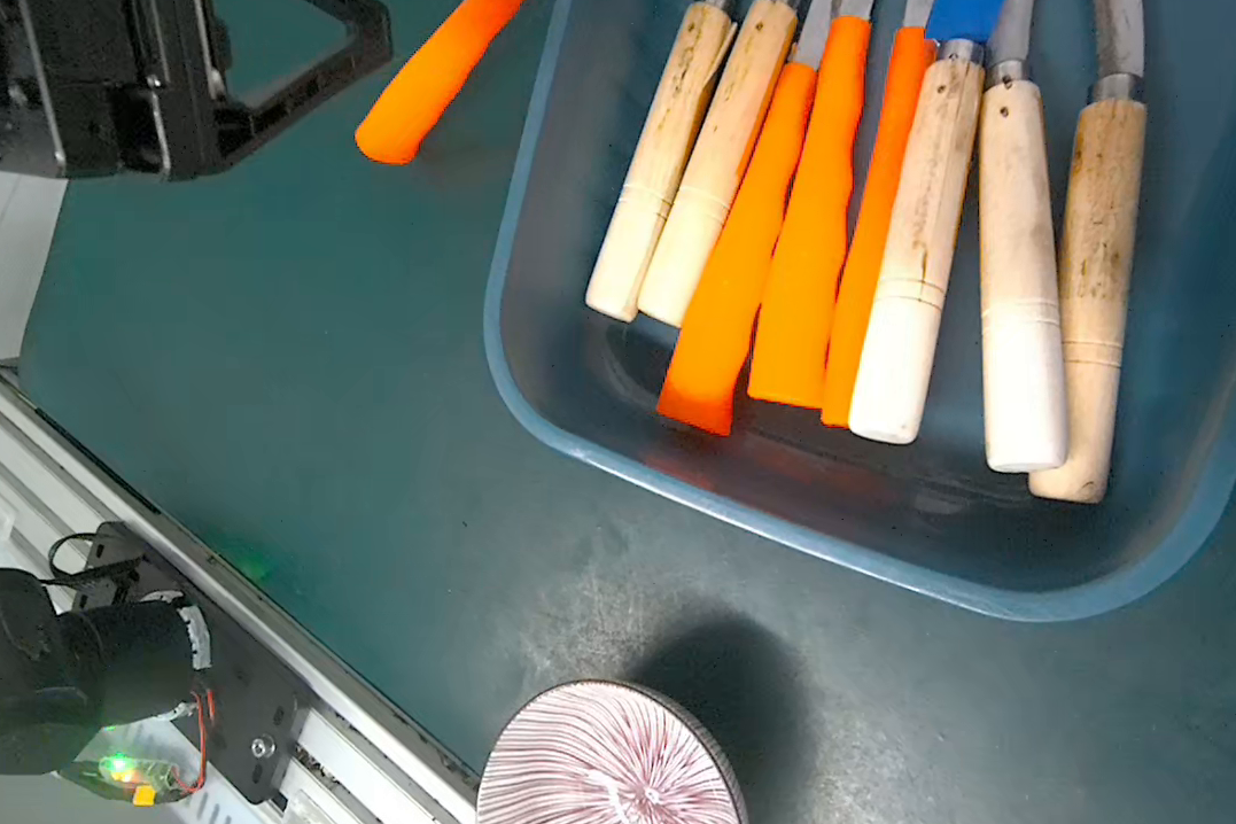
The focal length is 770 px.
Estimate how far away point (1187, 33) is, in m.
0.271
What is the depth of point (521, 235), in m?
0.304
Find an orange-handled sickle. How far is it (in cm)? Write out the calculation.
Pixel: (727, 300)
Edges: (692, 425), (782, 69)
Size in the image = √((782 − 692)² + (425 − 69)²) = 367 px
True size ≈ 14.2 cm
Distance = focal length × true size ÷ size in the image = 770 × 14.2 ÷ 367 = 29.8 cm
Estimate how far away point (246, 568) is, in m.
0.457
